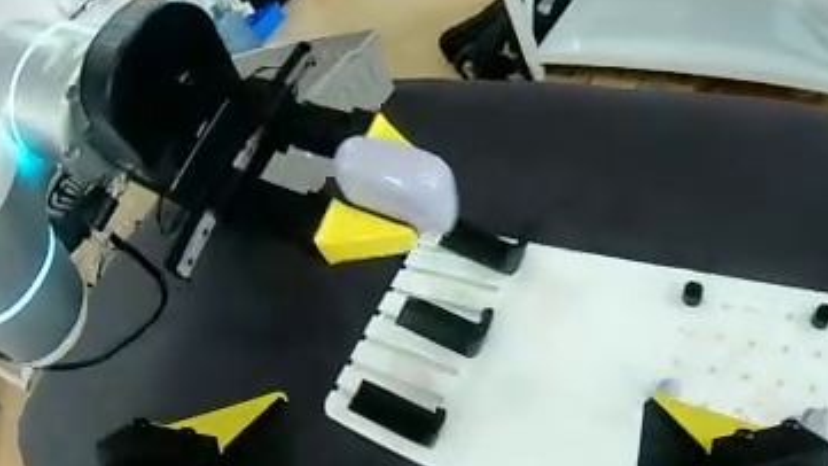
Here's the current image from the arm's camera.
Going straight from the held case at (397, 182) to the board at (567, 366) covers one hundred forty-eight millimetres.
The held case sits one hundred eighty-one millimetres from the camera.
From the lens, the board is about two hundred sixty-four millimetres away.
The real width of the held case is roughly twenty-nine millimetres.
